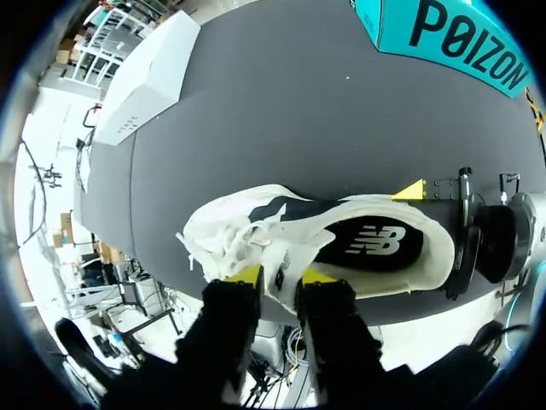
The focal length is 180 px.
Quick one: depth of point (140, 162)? About 34.1 cm
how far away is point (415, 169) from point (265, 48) About 30.4 cm
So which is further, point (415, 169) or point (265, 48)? Point (265, 48)
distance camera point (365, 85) About 18.5 cm
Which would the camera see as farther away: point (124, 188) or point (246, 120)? Point (124, 188)
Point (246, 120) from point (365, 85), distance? About 17.7 cm
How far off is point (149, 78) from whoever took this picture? About 20.9 cm
